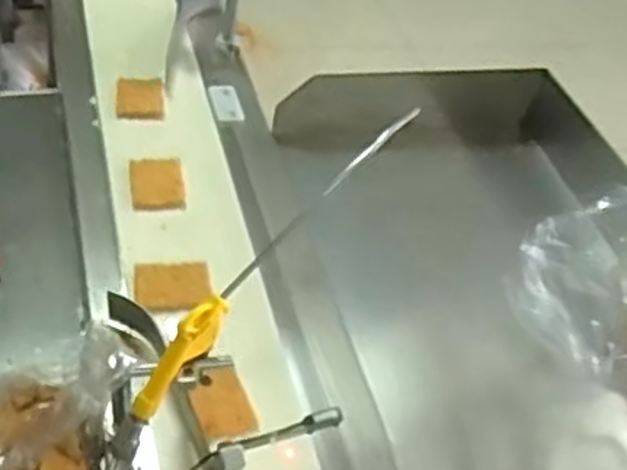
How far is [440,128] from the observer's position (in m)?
1.314

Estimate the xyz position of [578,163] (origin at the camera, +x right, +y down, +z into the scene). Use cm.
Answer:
(36.1, -9.5, 126.3)

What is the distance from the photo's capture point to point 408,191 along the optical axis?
1.342 meters

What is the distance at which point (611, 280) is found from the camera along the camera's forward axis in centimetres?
102.7

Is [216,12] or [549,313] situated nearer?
[549,313]

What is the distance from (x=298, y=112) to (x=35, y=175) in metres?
0.394

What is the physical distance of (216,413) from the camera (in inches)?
32.30

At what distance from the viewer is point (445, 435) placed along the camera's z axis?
36.35 inches

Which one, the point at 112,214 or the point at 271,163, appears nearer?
the point at 112,214

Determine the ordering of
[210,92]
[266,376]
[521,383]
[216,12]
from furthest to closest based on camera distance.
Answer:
[216,12] > [210,92] > [521,383] > [266,376]

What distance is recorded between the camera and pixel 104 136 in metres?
1.125

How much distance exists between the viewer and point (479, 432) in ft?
3.035

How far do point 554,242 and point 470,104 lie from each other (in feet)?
1.223

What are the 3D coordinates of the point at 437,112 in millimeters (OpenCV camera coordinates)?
(175, -176, 1304)

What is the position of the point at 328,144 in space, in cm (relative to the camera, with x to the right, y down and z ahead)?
(1.6, -12.5, 122.3)

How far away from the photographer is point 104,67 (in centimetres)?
124.5

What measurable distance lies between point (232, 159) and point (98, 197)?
19.4 centimetres

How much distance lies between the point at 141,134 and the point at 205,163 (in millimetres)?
100

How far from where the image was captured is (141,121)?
116.0 cm

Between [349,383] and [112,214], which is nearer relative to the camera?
[349,383]

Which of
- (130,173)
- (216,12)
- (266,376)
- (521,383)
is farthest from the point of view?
(216,12)

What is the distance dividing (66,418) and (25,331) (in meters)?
0.333

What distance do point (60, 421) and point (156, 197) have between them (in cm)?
39.9
